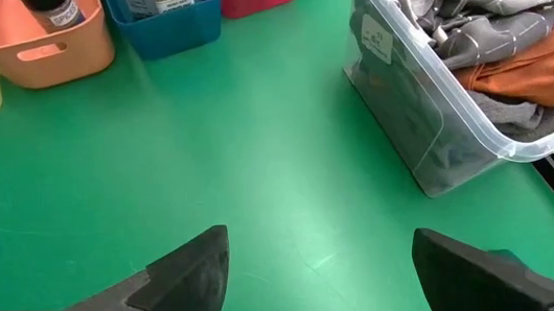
What translation of the gripper, in its own frame, lands the fingertips on the red box at x=247, y=7? A rough figure will do. Move 7 centimeters left, 12 centimeters up and 42 centimeters forward.
